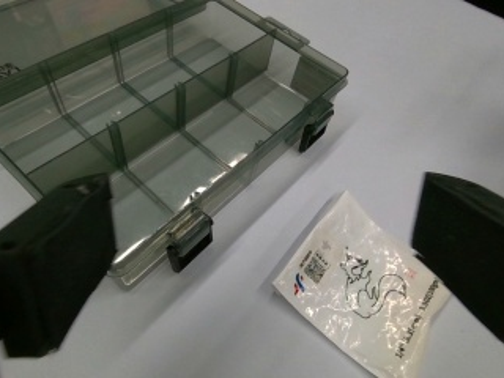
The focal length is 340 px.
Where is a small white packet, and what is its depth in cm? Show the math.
Location: (355, 281)
Edge pixels: (306, 238), (425, 341)
Size in the image = √((425 − 306)² + (341 − 238)²) = 157 px
Physical size ≈ 8.2 cm
Depth = focal length × physical size ÷ size in the image = 340 × 8.2 ÷ 157 = 17.8 cm
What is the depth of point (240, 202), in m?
0.213
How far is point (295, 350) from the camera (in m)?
0.170
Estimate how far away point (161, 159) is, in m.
0.220
